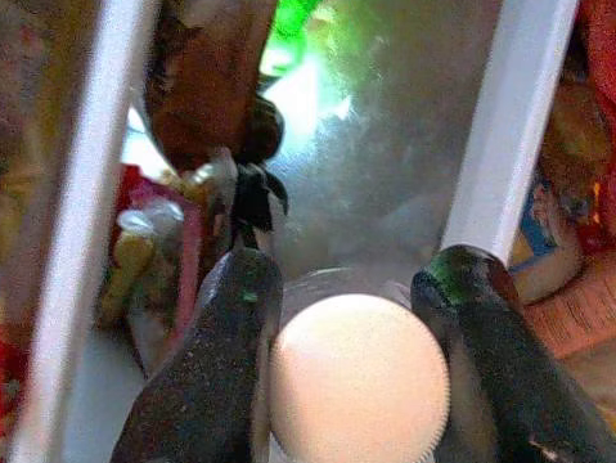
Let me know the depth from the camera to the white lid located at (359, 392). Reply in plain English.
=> The white lid located at (359, 392) appears at a camera distance of 7.5 cm.
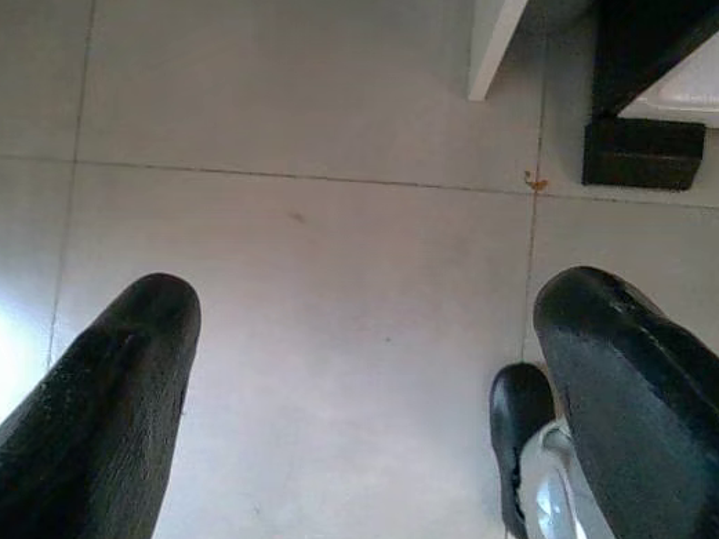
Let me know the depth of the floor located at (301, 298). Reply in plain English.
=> The floor located at (301, 298) appears at a camera distance of 63.6 cm.
